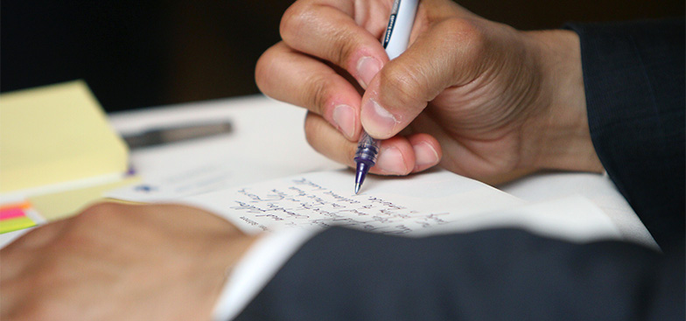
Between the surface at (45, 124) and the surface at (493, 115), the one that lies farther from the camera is the surface at (45, 124).
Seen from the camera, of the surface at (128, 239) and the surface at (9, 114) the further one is the surface at (9, 114).
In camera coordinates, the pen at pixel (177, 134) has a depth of 23.0 inches.
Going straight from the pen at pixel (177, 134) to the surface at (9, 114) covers 4.7 inches.
